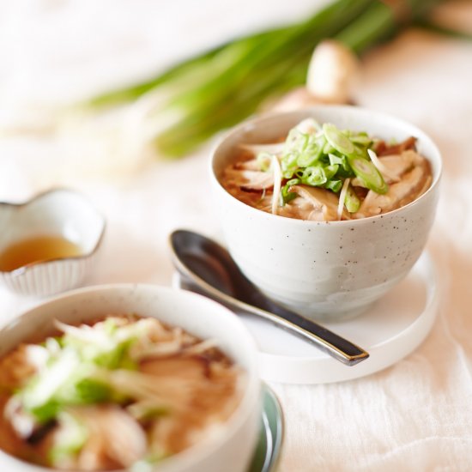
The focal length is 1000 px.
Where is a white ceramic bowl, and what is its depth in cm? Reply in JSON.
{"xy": [332, 245], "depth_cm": 51.1}
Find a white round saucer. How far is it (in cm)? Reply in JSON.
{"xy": [365, 329], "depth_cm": 55.6}
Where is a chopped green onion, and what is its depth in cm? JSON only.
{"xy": [368, 174], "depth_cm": 53.5}
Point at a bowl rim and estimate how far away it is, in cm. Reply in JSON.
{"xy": [311, 113], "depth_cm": 61.5}
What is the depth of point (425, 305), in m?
0.570
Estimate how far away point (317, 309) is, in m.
0.552
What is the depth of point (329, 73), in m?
0.788
